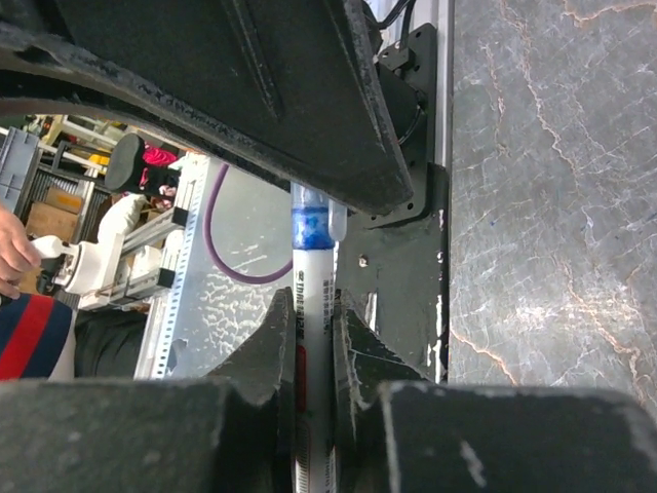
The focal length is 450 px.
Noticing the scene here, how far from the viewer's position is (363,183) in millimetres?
104

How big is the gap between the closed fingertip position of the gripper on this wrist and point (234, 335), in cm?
39.8

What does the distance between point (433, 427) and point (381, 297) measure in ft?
1.114

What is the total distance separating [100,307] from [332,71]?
0.953m

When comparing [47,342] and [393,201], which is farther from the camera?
[47,342]

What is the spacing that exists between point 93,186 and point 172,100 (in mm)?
3855

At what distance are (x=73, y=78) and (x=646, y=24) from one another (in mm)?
327

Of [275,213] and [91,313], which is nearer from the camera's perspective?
[275,213]

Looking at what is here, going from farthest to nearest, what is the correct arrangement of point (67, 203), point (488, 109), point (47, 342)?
point (67, 203) → point (47, 342) → point (488, 109)

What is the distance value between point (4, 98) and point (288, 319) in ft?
0.302

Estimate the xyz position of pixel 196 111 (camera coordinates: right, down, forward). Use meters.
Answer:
(-0.027, -0.028, 0.091)

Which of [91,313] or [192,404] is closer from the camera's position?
[192,404]

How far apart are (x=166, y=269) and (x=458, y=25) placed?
54.1 cm

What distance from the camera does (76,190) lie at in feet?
11.248

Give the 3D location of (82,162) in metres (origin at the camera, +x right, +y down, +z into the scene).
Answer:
(-1.931, -0.656, 3.444)

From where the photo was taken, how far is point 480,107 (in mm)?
353

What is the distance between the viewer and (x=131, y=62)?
8.5cm

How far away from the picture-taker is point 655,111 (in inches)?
10.08

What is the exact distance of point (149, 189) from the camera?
2607 mm

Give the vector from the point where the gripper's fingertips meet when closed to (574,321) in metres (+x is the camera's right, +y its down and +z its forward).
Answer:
(0.145, 0.026, 0.106)

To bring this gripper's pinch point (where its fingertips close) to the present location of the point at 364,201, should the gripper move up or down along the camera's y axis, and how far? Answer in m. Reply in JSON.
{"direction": "up", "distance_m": 0.028}

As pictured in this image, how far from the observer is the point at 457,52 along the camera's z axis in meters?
0.390

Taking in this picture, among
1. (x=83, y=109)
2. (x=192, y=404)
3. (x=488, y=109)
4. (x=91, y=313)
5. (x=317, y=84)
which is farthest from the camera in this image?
(x=91, y=313)

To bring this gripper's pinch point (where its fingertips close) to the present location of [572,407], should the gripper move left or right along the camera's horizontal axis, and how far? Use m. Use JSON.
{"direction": "right", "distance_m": 0.021}

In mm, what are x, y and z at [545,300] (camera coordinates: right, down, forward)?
(132, 33, 270)

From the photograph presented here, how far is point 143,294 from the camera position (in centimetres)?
76.0

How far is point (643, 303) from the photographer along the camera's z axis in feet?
0.763
